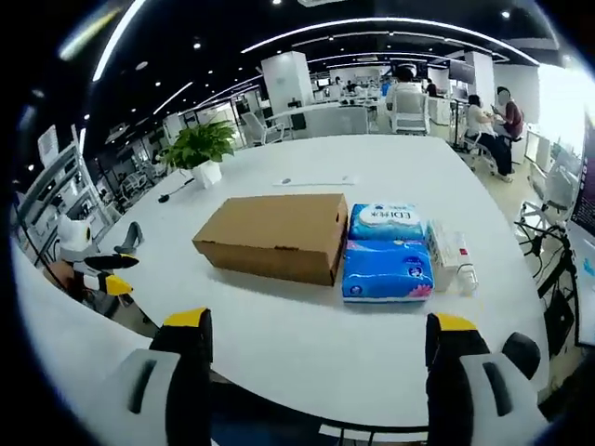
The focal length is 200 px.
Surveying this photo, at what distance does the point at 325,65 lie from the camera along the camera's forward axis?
4733mm

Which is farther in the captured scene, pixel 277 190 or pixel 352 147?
pixel 352 147

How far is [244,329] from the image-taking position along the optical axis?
0.293m

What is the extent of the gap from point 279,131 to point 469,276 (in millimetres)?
3183

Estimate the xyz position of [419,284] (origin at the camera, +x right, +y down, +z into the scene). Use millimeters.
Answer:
(157, 81, 240)

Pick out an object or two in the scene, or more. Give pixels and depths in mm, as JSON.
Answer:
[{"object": "closed shoe box", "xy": [271, 235], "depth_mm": 328}]

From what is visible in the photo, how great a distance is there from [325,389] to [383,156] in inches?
31.73

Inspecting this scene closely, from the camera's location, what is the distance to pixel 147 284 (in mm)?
417

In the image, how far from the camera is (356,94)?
14.498 ft

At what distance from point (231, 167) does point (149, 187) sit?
12.771 ft

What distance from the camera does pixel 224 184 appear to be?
85.4cm

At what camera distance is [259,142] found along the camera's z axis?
8.660 feet

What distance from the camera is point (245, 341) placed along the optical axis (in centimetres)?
27.4

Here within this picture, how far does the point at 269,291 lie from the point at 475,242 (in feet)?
1.479

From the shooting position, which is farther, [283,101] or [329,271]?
[283,101]

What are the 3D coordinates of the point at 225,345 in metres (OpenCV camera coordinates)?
(-0.144, 0.201, 0.270)

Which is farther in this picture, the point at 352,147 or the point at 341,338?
the point at 352,147

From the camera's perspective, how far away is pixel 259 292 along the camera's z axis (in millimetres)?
352
